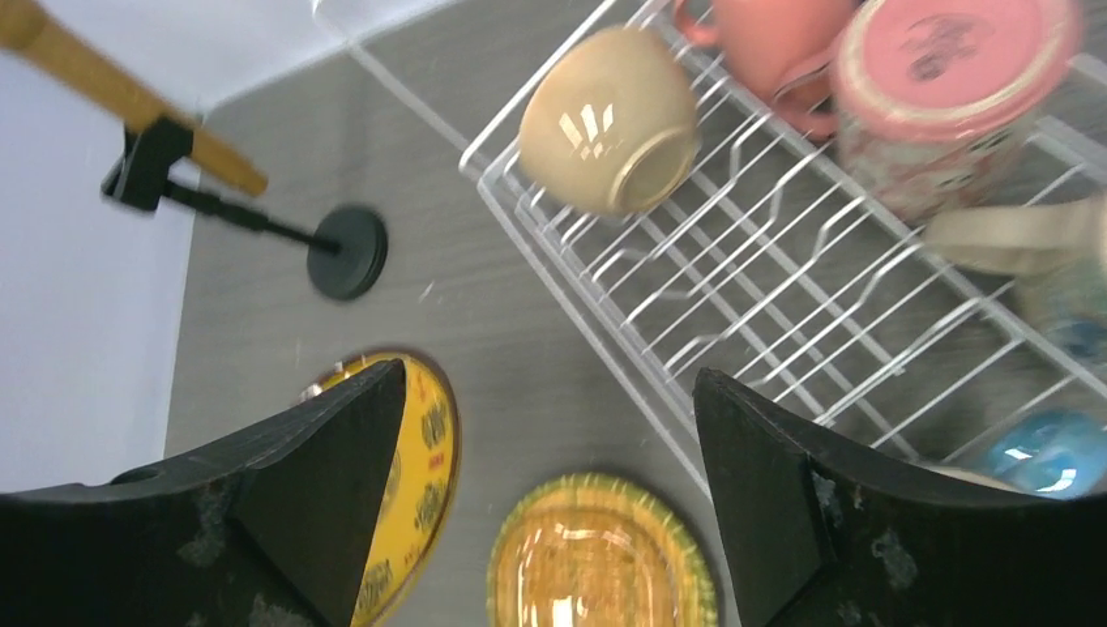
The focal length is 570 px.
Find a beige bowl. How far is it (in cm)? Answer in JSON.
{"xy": [608, 143], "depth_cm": 30.7}
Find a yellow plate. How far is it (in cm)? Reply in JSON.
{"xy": [597, 564], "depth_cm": 41.5}
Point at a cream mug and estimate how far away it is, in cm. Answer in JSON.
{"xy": [1039, 244], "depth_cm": 22.1}
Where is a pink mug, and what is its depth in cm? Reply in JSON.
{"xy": [774, 35], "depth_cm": 30.9}
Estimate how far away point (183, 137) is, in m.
0.433
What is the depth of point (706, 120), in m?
0.426
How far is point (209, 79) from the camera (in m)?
0.779
